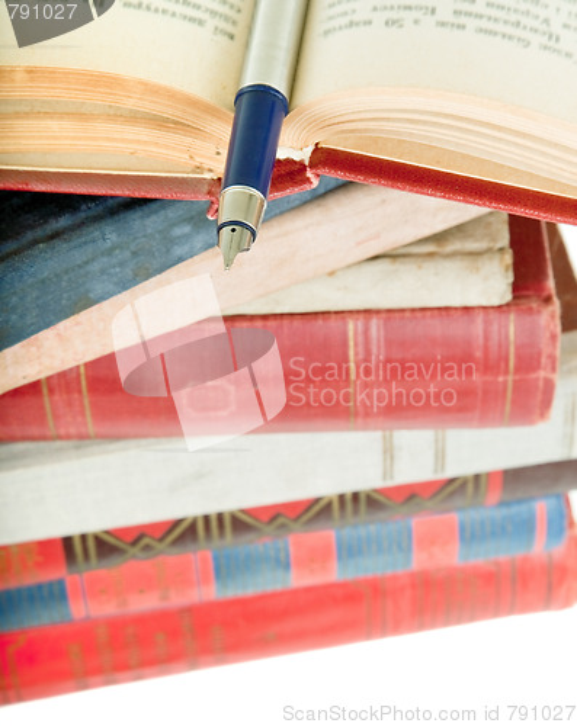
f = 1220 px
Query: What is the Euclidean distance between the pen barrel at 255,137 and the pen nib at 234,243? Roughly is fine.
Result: 3 centimeters
